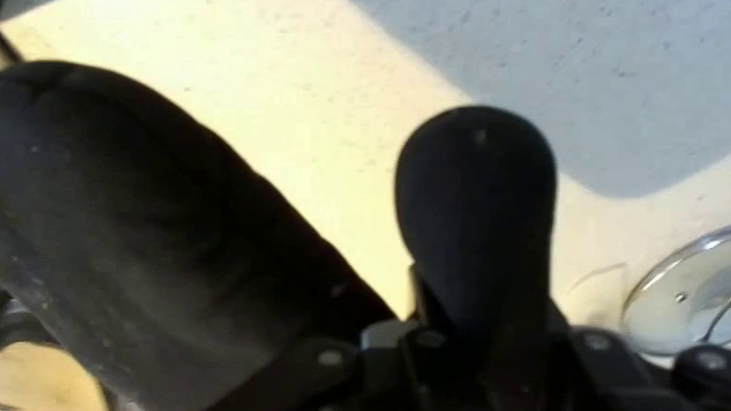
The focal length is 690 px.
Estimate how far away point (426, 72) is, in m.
0.39
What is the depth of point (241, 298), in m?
0.18
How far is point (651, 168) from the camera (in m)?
0.48
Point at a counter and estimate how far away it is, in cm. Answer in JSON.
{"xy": [341, 104], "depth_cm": 39.6}
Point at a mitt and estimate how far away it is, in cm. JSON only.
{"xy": [144, 236], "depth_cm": 17.0}
